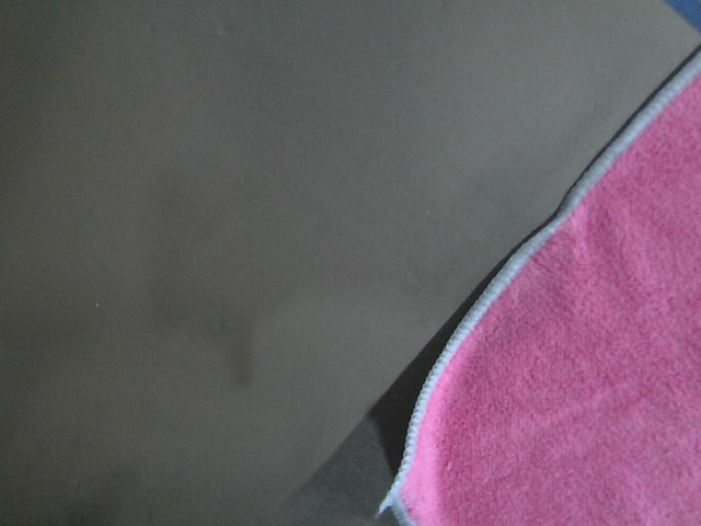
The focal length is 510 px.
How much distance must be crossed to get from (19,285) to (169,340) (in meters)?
0.068

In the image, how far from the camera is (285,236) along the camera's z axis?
208 mm

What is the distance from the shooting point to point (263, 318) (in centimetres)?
20.9

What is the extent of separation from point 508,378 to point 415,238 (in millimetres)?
67

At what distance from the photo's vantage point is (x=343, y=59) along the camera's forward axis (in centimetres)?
20.8

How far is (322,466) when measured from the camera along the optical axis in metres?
0.207

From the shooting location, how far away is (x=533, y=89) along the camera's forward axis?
0.205 meters

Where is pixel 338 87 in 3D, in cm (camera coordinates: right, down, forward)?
(-0.5, -7.3, 20.8)

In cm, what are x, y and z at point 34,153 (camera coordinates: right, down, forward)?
(-13.2, -4.7, 21.2)

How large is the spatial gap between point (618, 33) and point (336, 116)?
118 mm

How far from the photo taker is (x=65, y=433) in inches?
8.32

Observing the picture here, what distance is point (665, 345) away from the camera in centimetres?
19.9

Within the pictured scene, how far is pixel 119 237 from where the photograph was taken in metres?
0.211

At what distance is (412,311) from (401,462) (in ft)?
0.200

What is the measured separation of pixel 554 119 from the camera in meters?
0.205

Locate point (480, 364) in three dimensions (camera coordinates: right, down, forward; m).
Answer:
(0.051, 0.039, 0.201)

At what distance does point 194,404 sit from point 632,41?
231 mm

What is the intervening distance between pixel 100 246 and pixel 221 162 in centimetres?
6.1
